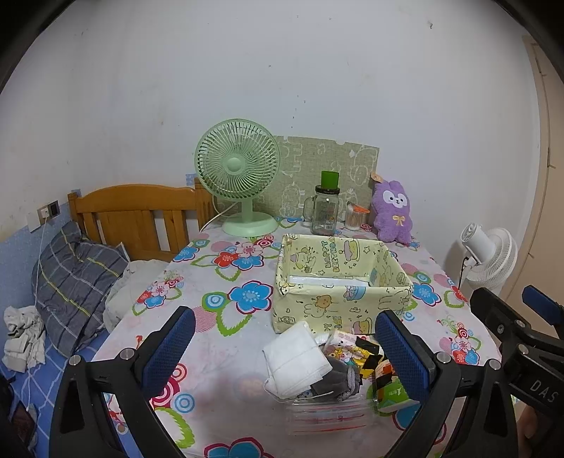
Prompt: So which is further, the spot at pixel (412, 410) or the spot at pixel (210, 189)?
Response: the spot at pixel (210, 189)

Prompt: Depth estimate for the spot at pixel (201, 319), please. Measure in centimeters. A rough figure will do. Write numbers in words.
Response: thirty-three centimetres

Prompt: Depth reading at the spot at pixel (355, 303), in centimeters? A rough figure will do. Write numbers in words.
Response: twenty-seven centimetres

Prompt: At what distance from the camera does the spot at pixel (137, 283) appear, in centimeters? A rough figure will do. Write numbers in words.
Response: fifty-one centimetres

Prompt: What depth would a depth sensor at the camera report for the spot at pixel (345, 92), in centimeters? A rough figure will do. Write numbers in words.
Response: fifty-six centimetres

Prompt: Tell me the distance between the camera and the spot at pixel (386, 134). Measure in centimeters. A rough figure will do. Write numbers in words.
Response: sixty-one centimetres

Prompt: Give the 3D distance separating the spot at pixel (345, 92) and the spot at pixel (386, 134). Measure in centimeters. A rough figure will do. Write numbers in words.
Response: twenty centimetres

